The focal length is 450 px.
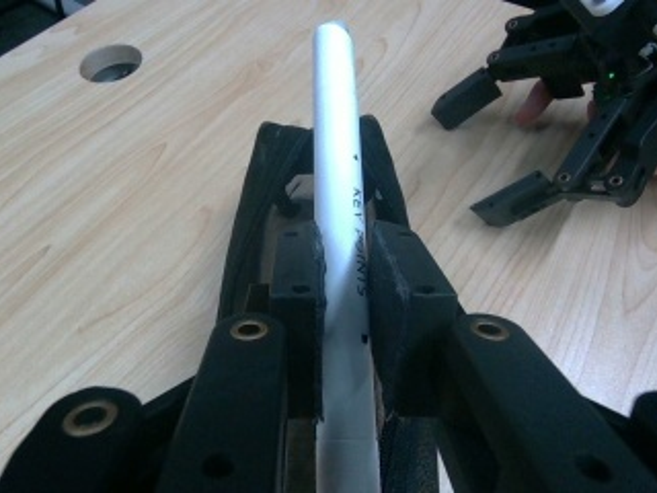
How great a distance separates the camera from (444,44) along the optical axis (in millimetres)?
357

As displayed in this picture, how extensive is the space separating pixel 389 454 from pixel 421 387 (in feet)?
0.181

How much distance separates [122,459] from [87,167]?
0.904ft

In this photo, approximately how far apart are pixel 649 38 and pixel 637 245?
113mm

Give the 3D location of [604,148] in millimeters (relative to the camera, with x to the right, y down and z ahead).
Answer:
(133, -47, 223)

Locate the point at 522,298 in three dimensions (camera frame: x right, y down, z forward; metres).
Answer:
(0.100, 0.027, 0.237)

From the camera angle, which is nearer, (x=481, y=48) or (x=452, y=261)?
(x=452, y=261)

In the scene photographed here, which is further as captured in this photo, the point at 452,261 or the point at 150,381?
the point at 452,261

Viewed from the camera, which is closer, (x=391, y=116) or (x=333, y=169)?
(x=333, y=169)

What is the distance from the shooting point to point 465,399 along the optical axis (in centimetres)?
7.1

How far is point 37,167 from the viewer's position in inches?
11.02

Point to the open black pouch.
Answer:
(272, 206)

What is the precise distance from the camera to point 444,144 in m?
0.297

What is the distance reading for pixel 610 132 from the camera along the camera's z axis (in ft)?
0.726

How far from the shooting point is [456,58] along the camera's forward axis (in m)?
0.347

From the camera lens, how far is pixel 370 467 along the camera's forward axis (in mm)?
91

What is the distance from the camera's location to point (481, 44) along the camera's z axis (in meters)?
0.357

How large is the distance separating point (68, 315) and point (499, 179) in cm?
26.1
